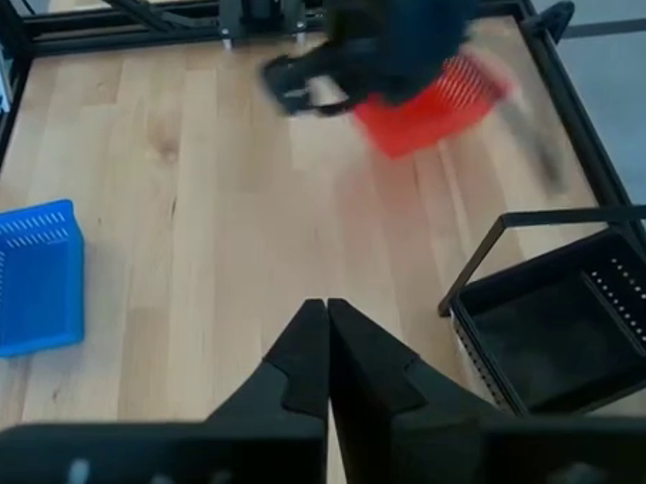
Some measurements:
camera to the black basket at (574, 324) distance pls 42.9 cm
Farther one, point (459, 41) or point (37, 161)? point (37, 161)
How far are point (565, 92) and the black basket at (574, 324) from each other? 33.7 cm
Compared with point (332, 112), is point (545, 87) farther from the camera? yes
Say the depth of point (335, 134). 58.9 cm
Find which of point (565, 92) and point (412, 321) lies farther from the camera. point (565, 92)
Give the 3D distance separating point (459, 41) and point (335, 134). 28.1 cm
